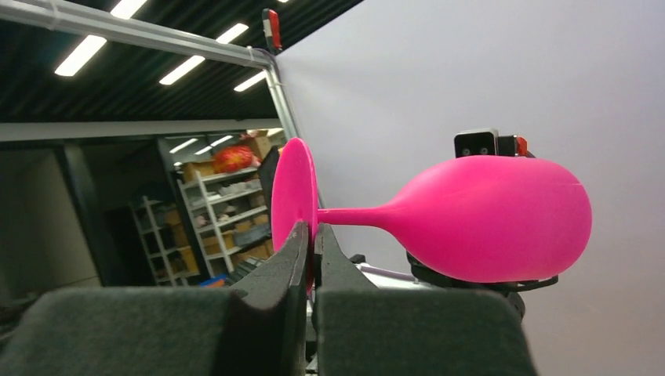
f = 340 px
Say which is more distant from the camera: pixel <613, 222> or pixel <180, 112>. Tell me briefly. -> Pixel <180, 112>, by depth.
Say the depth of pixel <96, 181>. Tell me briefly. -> Around 3.97 m.
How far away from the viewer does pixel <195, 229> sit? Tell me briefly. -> Roughly 4.31 m.
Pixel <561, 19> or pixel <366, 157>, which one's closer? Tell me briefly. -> Closer: pixel <561, 19>
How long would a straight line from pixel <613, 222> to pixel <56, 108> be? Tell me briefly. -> approx 4.17 m
